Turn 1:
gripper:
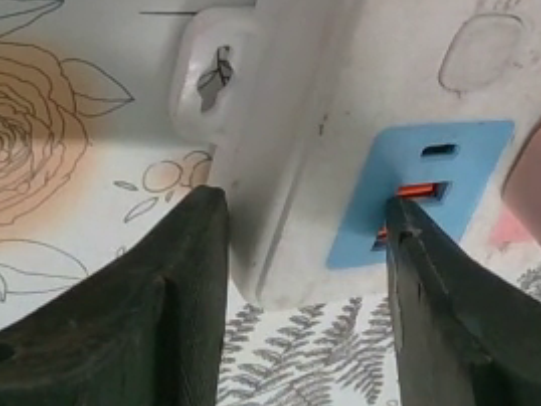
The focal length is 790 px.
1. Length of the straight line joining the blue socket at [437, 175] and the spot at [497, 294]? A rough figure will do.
Around 6 cm.
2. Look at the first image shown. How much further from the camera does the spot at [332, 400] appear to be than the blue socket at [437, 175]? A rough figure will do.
11 cm behind.
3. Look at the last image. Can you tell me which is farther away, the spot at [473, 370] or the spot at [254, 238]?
Looks like the spot at [254, 238].
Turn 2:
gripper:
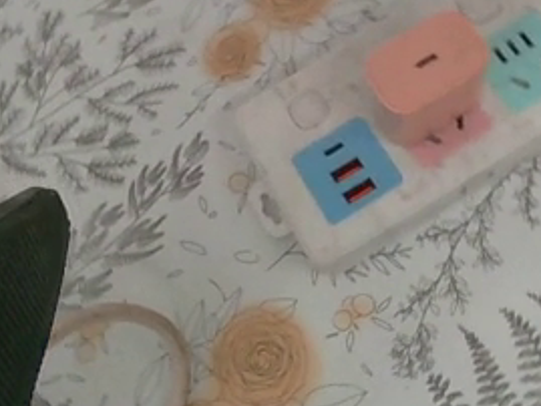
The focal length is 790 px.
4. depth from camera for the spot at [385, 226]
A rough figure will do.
The spot at [385, 226] sits about 31 cm away.
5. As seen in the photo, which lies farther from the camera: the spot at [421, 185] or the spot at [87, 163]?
My answer is the spot at [87, 163].
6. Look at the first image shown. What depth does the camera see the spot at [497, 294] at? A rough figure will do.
Maybe 9 cm.
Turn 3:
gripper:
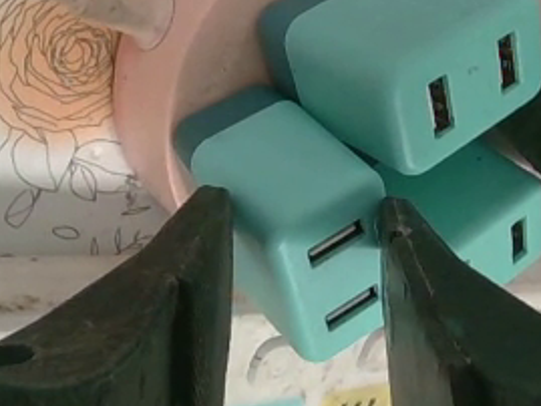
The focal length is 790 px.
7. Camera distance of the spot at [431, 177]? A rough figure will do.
That's 17 cm.
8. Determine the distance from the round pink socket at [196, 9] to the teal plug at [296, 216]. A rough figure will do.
It's about 5 cm.
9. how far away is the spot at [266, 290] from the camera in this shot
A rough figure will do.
That's 15 cm.
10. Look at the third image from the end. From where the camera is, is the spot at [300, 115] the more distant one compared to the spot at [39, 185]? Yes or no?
No
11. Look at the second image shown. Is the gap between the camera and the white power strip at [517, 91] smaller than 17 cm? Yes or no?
No
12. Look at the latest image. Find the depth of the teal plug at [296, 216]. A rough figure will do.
Approximately 14 cm.
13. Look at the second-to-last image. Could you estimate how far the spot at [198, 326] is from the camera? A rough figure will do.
Close to 35 cm.
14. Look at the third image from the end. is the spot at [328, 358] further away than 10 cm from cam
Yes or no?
Yes
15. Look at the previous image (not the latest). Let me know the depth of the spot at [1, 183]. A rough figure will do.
38 cm or so.
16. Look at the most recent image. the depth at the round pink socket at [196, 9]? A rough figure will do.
That's 16 cm.
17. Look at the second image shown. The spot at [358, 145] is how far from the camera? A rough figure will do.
The depth is 32 cm.
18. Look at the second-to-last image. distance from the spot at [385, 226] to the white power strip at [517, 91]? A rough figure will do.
Roughly 8 cm.
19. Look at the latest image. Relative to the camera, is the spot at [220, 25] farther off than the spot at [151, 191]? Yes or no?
No
